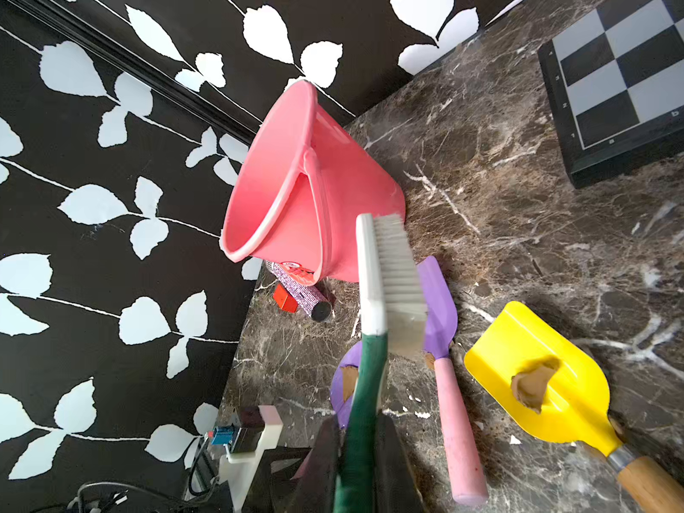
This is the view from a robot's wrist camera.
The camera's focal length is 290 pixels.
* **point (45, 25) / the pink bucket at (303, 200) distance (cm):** 73
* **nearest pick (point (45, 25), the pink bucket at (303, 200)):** pink bucket at (303, 200)
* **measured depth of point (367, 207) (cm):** 35
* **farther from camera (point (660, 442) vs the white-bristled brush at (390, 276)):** point (660, 442)
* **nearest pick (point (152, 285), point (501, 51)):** point (501, 51)
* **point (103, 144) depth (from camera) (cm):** 64
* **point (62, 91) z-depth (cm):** 61
